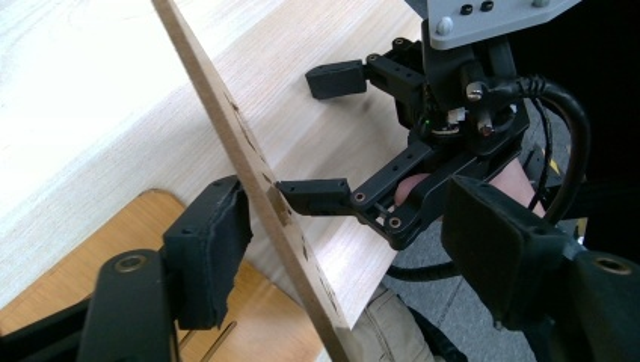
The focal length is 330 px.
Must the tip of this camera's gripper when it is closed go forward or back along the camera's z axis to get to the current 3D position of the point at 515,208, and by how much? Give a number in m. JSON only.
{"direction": "back", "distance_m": 0.038}

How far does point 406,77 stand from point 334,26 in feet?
0.352

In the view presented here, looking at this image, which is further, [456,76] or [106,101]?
[106,101]

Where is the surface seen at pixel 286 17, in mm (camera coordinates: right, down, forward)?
(-27, -130, 258)

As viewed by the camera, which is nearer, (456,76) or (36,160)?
(456,76)

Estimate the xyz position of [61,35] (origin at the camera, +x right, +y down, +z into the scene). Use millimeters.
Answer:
(-156, -88, 196)

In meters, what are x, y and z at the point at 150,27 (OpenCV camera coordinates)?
(-0.113, -0.102, 0.217)

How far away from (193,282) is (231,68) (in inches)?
7.67

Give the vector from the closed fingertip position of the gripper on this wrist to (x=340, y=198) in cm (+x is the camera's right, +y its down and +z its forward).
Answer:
(0.1, 0.1, 5.5)

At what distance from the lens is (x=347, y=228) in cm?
23.5

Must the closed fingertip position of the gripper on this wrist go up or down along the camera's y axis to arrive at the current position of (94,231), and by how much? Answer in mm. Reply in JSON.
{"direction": "down", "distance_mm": 20}

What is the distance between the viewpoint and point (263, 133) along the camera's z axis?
22.8 cm

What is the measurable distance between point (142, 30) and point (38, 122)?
85mm

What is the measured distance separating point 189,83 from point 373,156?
0.142m

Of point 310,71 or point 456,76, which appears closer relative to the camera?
point 456,76

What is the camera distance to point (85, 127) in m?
0.189

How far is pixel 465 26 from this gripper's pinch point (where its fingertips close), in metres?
0.079

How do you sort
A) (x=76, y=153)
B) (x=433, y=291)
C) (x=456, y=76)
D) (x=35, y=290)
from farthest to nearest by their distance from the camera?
(x=433, y=291) → (x=76, y=153) → (x=35, y=290) → (x=456, y=76)

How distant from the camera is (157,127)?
20.4 cm

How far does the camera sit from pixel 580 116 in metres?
0.137

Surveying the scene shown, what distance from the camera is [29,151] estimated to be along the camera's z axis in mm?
177

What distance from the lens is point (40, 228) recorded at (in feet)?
0.561

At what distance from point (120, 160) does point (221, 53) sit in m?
0.100

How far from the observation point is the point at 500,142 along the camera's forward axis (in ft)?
0.502

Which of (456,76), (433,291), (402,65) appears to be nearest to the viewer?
(456,76)

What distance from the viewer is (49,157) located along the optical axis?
0.589 feet

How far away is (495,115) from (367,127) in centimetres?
12.1
